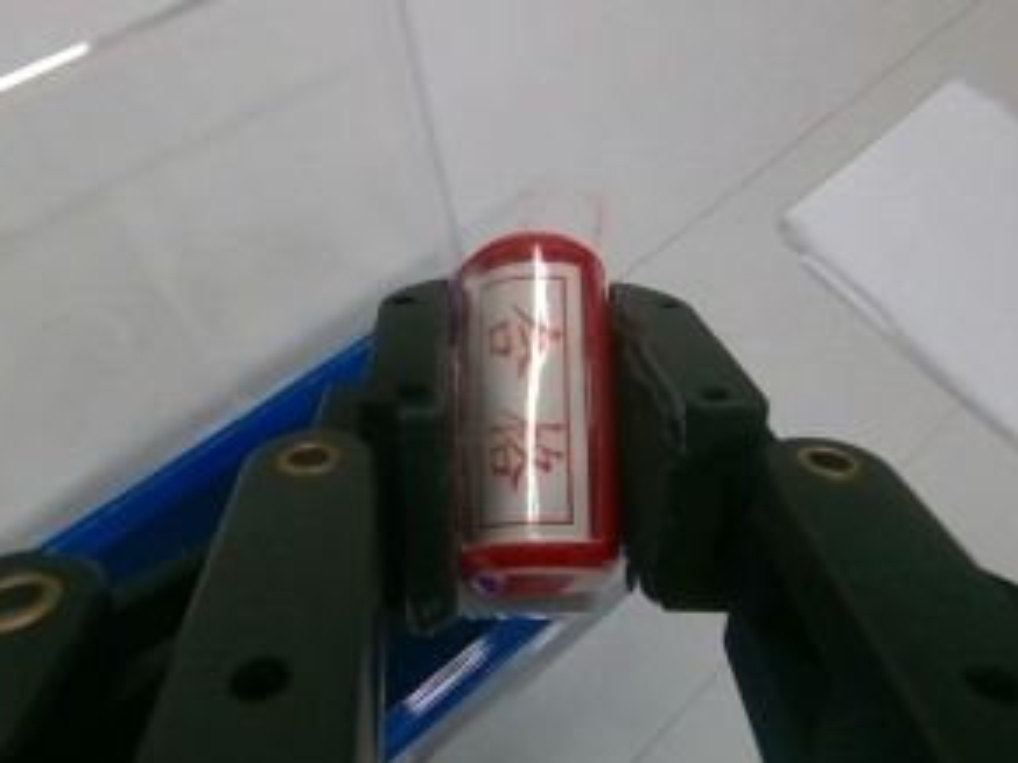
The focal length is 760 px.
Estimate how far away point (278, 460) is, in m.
0.079
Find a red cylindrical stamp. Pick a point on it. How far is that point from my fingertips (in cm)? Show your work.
Where the fingertips would meet: pixel (509, 387), depth ≈ 10.8 cm
Red cylindrical stamp: pixel (533, 404), depth ≈ 10.2 cm
Ahead = object depth - fingertip depth = 10.2 - 10.8 = -0.6 cm
Right of the fingertips ≈ 0.3 cm
Down from the fingertips ≈ 0.2 cm
Straight-line distance = sqrt(ahead^2 + right^2 + down^2) = sqrt((-0.6)^2 + 0.3^2 + 0.2^2) = 0.7 cm
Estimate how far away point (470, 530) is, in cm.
10.1
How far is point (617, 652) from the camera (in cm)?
18.1
